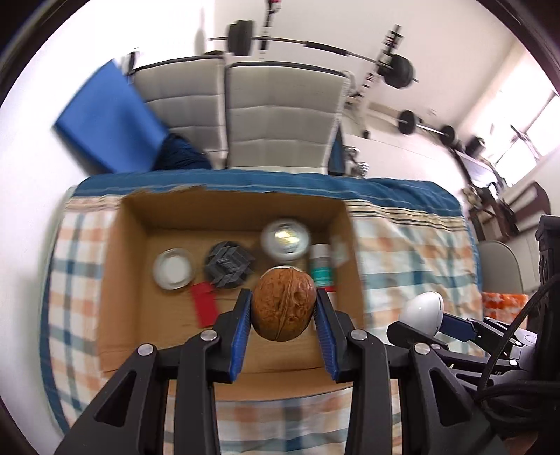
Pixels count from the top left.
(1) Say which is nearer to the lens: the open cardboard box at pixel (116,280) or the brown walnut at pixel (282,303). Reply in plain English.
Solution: The closer one is the brown walnut.
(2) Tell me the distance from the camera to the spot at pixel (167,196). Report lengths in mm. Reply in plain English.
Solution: It's roughly 262 mm from the lens.
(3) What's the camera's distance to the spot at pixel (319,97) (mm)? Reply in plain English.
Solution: Its depth is about 571 mm.
